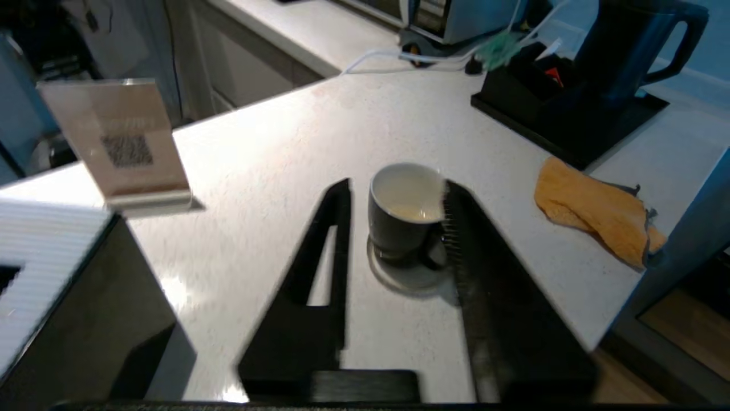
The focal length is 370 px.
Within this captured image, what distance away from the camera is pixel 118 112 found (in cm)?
38.6

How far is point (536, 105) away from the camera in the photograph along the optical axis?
0.606m

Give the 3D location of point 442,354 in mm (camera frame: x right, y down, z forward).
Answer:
(78, 145, 369)

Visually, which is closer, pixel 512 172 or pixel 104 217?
pixel 104 217

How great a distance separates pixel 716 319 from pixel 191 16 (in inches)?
88.54

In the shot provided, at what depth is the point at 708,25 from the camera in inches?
30.04

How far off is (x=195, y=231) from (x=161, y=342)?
0.478 ft

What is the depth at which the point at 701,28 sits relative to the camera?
2.096 ft

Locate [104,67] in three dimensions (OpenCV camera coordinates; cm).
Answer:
(-104.6, -56.9, 148.5)

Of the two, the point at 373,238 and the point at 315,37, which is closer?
the point at 373,238

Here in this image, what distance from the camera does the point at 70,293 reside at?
22.0 cm

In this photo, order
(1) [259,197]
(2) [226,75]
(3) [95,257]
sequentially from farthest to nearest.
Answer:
(2) [226,75]
(1) [259,197]
(3) [95,257]

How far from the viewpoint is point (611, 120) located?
2.246 ft

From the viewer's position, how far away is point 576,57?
0.726m

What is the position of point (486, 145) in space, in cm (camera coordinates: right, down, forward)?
(20.4, -10.5, 61.8)

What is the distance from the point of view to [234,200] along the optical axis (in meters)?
0.489

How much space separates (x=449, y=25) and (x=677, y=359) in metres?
1.169

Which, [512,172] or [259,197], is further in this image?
[512,172]

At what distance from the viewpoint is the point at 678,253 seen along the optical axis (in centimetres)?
100.9

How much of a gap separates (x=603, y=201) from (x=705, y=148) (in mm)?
344

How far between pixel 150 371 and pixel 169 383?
0.063 feet

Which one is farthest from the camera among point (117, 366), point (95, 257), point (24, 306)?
point (117, 366)

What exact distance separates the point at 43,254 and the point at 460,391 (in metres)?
0.343
